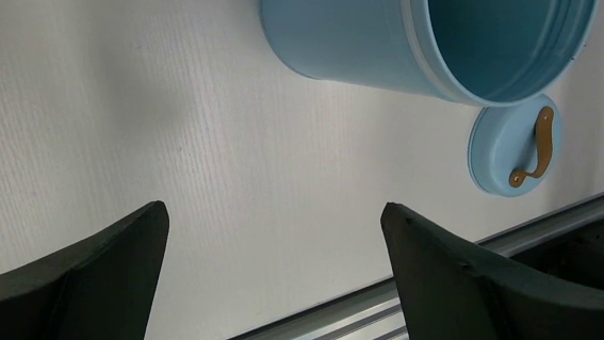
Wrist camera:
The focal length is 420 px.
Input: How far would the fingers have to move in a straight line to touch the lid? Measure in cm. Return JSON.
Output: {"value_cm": 32.3}
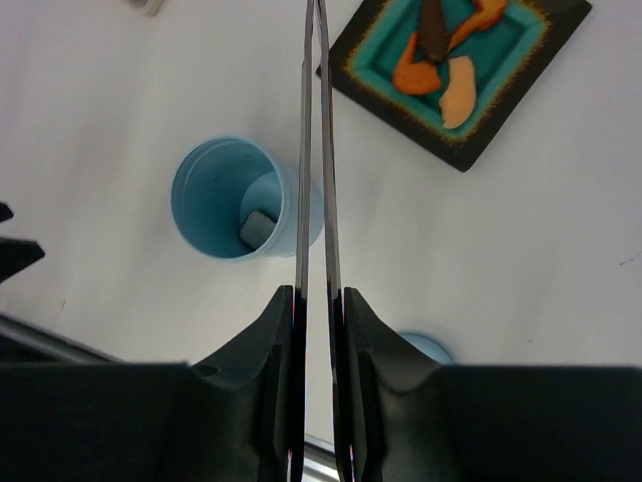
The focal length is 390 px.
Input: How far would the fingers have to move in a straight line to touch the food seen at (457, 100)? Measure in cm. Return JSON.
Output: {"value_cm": 34.7}
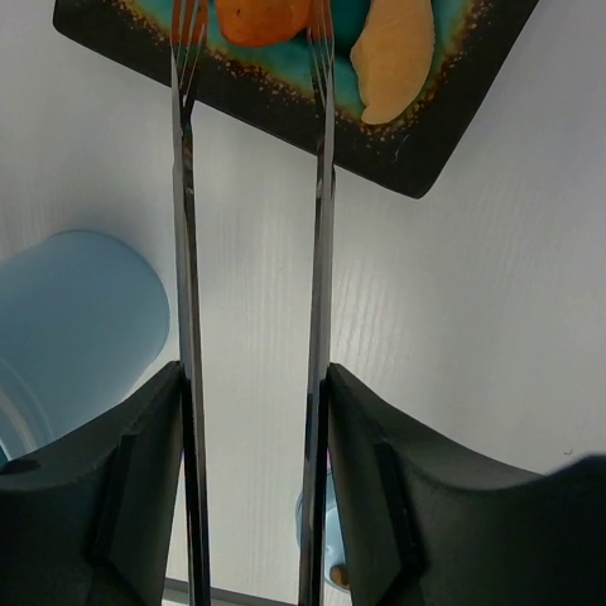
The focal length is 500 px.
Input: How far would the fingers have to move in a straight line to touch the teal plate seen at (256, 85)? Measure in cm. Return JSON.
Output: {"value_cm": 15.7}
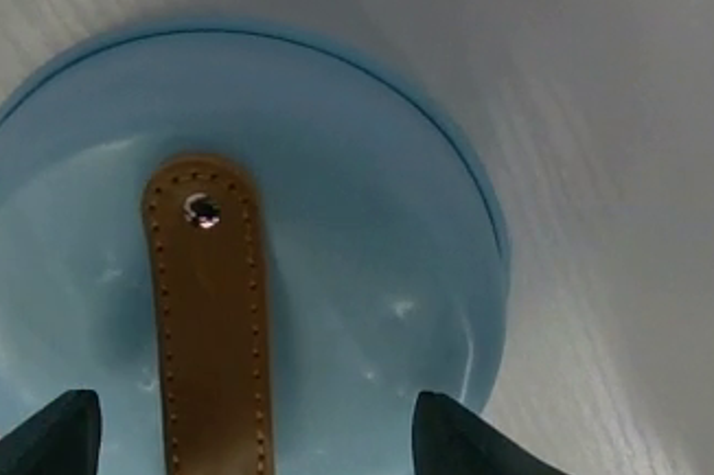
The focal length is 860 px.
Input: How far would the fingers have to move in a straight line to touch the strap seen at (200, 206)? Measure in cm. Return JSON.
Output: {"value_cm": 3.9}
